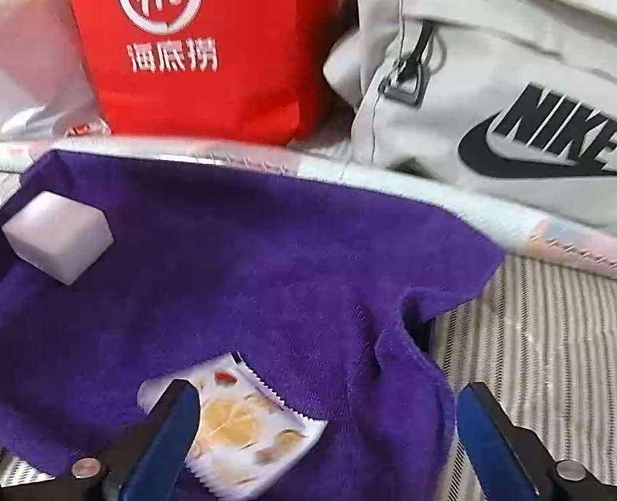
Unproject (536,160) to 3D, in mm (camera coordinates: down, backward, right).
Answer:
(-62, -237, 150)

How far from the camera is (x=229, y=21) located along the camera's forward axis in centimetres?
27.3

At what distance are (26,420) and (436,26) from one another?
0.336 meters

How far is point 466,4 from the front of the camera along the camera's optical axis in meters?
0.218

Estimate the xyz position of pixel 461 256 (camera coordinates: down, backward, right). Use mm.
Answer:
(3, -217, 85)

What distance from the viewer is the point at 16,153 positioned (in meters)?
0.338

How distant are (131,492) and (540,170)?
279 mm

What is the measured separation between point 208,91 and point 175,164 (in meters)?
0.083

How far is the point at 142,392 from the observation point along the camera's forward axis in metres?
0.194

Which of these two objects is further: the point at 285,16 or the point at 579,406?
the point at 285,16

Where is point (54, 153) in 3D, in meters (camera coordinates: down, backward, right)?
(-0.089, -0.305, -0.226)

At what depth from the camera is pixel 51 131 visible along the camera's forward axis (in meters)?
0.359

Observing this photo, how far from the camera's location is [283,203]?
0.267 meters

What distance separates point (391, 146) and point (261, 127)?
0.117 metres

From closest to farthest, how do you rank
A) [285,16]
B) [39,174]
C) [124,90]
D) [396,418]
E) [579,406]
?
[396,418] < [579,406] < [285,16] < [39,174] < [124,90]

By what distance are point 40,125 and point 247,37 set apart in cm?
25.0

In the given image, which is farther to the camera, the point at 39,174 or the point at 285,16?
the point at 39,174

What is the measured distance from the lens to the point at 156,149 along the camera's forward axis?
29.9cm

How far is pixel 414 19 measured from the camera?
24.1 cm

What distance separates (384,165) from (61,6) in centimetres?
37.7

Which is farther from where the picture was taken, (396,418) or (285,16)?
(285,16)

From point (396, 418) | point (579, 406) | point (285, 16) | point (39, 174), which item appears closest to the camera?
point (396, 418)

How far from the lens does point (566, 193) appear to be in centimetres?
23.9
